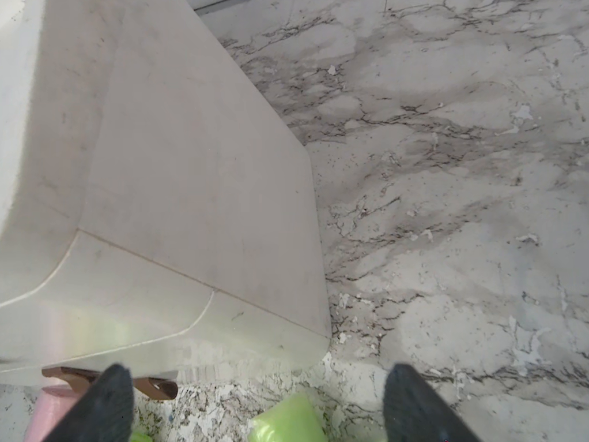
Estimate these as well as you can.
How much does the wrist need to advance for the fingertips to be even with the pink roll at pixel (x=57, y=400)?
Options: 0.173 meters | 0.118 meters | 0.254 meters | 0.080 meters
0.173 meters
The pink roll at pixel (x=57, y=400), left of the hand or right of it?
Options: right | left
left
